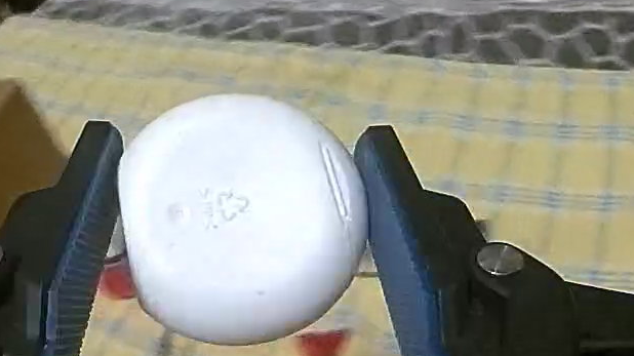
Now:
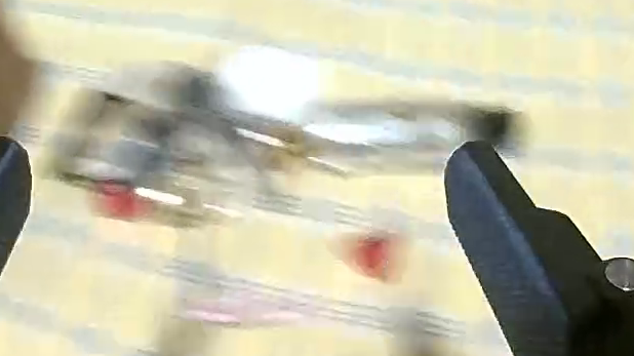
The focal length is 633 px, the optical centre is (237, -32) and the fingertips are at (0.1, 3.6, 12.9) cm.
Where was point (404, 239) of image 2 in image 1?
[347, 335]
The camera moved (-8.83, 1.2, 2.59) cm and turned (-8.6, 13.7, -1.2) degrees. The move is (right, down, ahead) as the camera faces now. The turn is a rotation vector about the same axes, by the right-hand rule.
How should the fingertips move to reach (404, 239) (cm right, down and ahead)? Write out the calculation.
In image 1: (347, 335)
Lens distortion: large, but it has little effect on this depth
Corrected for the turn = (347, 335) rotated by (8.6, -13.7, 1.2) degrees = (186, 215)
Parallax in x = 186 − 404 = -218 px
Pixels from centre = 186 − 237 = -51 px
Depth = (focal length × move right − pixels from centre × move ahead) ÷ parallax = (633 × (-8.83) − (-51) × 2.59) ÷ (-218) = (-5589.39 − (-132.09)) ÷ (-218) = -5457.3 ÷ (-218) = 25.0 cm
Right of the camera ≈ 7.3 cm
Down from the camera ≈ 11.8 cm
From the fingertips = (right, down, depth) − fingertips = (7.3, 11.8, 25.0) − (0.1, 3.6, 12.9) = (7.2, 8.2, 12.1) cm
Between the fingers? no
